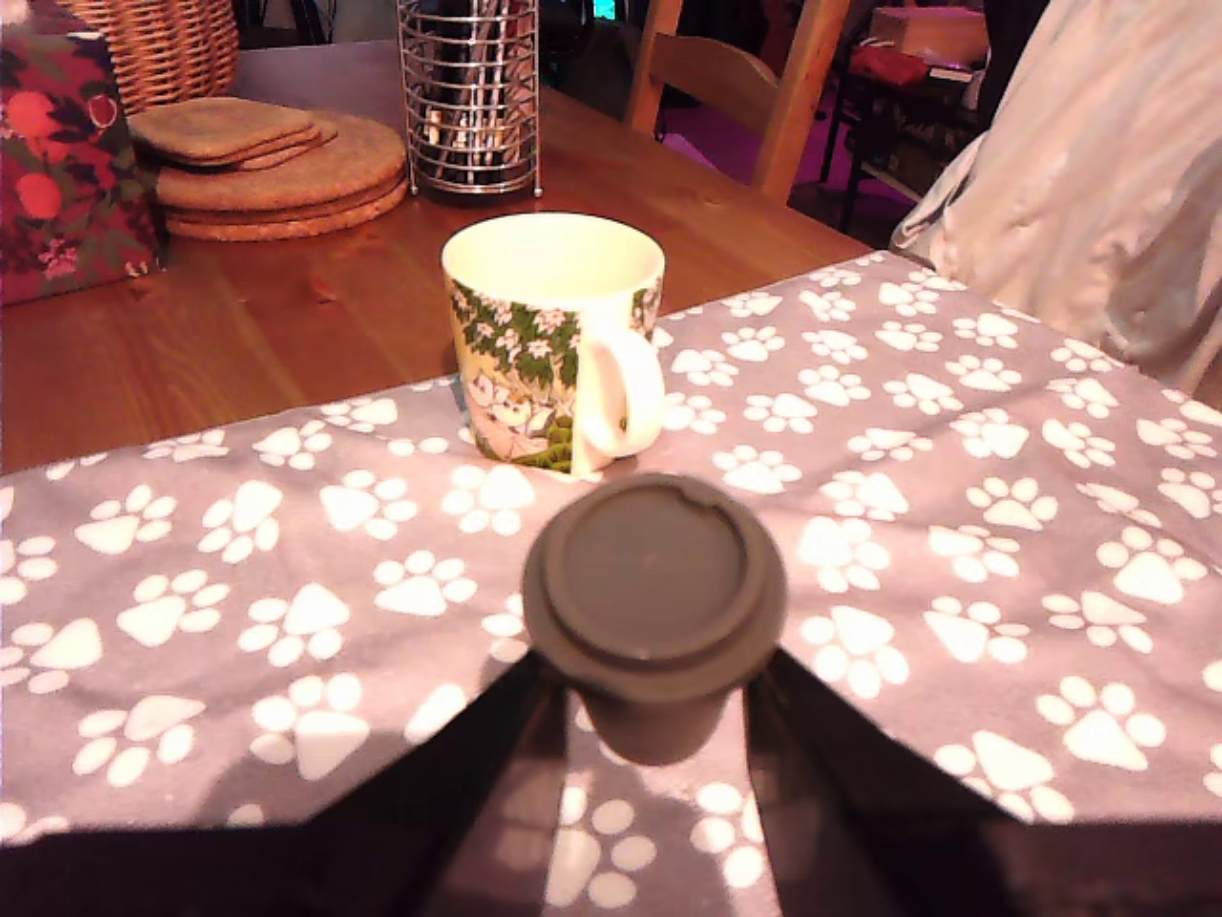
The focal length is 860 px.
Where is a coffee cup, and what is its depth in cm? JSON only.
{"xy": [550, 335], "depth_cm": 29.9}
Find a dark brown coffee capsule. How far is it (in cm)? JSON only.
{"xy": [655, 589], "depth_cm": 11.1}
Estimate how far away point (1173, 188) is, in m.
0.547
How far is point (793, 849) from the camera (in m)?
0.096
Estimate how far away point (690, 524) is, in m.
0.118
